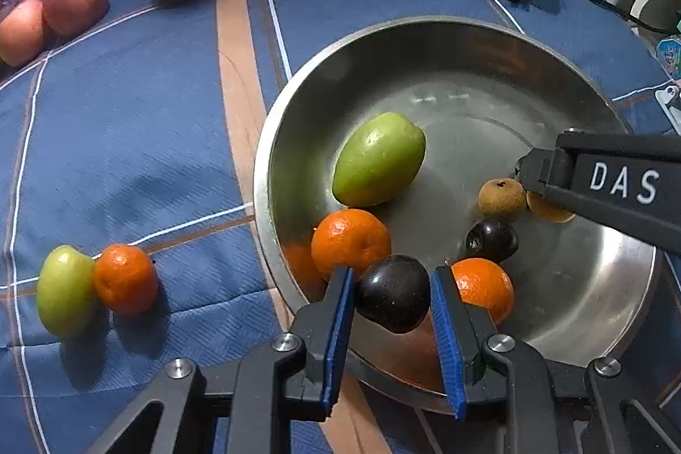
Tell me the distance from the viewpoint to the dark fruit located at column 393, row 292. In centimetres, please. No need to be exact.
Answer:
Around 11cm.
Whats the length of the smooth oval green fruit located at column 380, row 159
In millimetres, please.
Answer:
Around 52mm.
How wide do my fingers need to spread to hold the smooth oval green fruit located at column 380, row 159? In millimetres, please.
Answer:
Around 37mm.
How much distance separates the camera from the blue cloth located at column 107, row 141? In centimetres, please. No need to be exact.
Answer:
Around 18cm.
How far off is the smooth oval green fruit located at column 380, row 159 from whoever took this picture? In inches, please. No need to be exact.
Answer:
Around 7in.
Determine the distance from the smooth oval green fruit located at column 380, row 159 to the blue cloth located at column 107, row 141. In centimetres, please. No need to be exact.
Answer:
Around 19cm.
